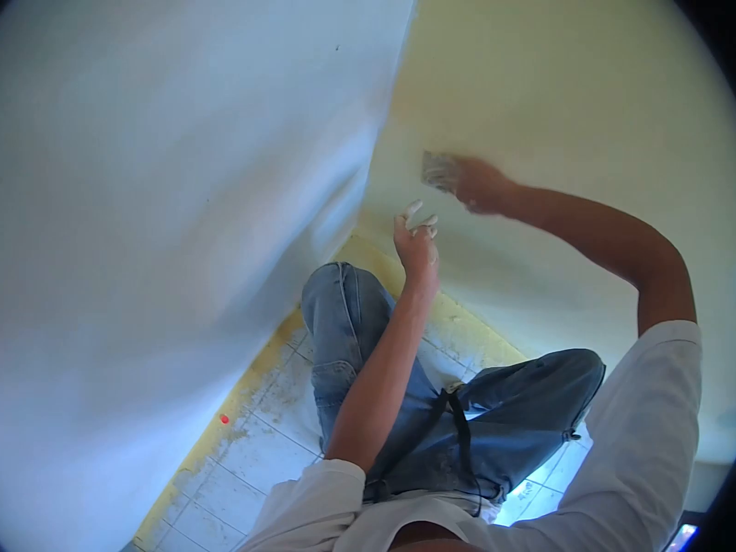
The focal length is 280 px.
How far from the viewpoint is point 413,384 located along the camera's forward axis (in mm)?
451

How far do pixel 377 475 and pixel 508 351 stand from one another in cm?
92.0

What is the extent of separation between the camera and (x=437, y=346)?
1.029m

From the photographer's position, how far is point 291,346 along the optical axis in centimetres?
95.6

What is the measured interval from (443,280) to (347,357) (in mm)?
709

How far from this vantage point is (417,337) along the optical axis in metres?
0.392

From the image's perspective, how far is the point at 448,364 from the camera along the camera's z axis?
1.036 meters

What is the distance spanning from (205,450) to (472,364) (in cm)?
112.0

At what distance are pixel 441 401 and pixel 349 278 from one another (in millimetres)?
277

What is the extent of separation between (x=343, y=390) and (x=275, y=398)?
25.81 inches

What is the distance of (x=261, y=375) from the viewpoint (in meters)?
0.925

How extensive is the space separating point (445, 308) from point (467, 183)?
2.313 ft

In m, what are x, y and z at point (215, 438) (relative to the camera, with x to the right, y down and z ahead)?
(-0.566, 0.628, 0.828)

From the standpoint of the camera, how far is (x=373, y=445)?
1.131ft

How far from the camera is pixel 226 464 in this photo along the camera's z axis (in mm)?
811

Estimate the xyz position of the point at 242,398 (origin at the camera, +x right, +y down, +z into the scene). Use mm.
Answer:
(-450, 452, 887)

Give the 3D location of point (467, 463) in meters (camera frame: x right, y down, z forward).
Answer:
(0.191, 0.338, 0.409)

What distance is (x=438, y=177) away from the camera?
511 millimetres
